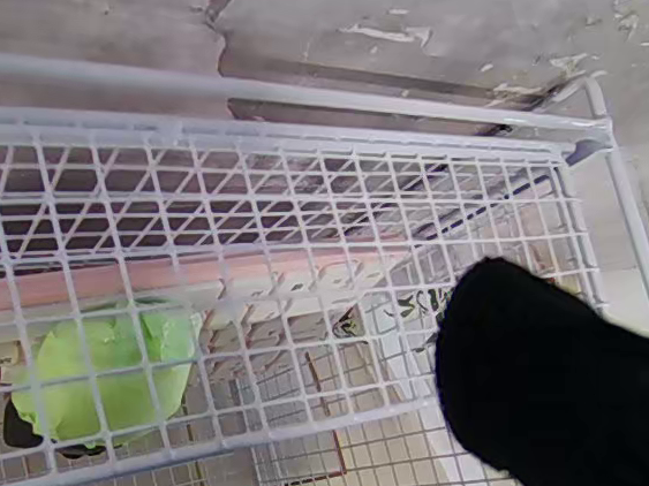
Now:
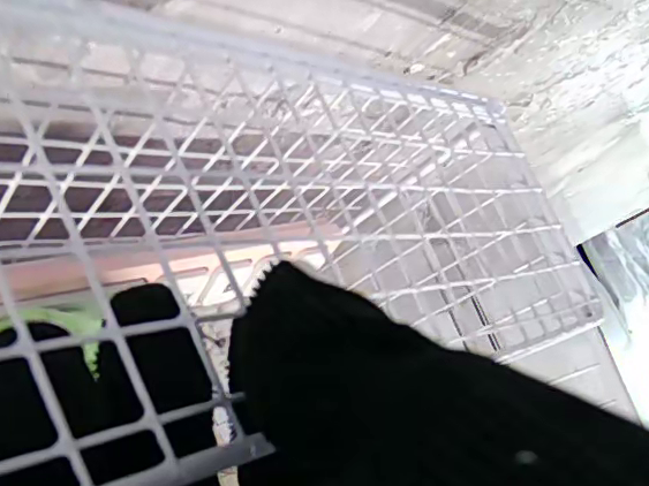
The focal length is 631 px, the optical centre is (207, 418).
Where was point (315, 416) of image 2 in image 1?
on the gripper
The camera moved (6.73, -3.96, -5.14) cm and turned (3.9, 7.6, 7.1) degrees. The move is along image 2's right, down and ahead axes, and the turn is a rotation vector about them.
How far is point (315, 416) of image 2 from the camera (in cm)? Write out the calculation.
In image 1: it moves with the camera, so can't triangulate
Estimated depth ~ 6.9 cm
